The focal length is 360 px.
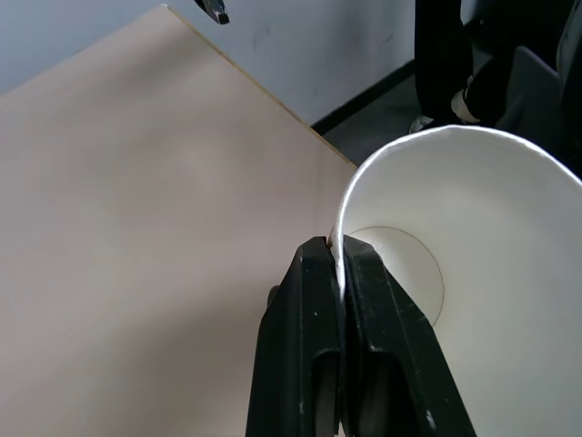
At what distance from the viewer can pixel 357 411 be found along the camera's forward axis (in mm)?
64

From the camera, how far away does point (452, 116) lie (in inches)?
40.59

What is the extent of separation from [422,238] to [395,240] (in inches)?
0.42

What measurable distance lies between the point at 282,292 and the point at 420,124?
1140mm

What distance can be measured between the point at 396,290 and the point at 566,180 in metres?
0.049

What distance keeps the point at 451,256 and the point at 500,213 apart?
0.036m

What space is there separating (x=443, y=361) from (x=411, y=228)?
90 millimetres

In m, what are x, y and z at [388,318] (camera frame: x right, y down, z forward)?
(0.017, 0.017, 0.062)

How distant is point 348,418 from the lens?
0.066 metres

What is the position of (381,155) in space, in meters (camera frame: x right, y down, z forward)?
(0.020, -0.014, 0.079)

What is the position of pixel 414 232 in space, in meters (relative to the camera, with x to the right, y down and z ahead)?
(0.049, 0.005, 0.144)

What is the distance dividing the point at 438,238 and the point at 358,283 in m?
0.082

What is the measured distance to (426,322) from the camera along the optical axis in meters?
0.063

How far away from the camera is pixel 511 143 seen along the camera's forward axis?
7.9cm

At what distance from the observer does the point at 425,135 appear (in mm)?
79

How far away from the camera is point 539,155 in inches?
3.09

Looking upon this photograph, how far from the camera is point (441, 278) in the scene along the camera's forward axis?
145mm

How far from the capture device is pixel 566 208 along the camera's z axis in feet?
0.275
